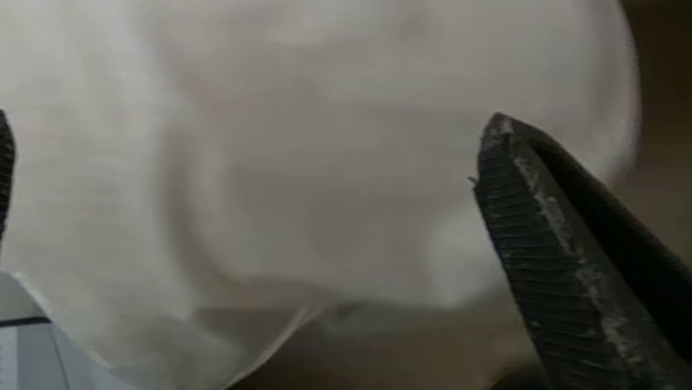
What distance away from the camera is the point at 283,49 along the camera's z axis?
10.01 inches

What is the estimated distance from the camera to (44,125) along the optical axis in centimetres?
26.1

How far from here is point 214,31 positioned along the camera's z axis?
0.25m

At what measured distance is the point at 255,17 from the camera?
0.822 ft

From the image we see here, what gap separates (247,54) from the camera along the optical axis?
0.835 ft

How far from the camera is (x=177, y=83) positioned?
0.25 meters
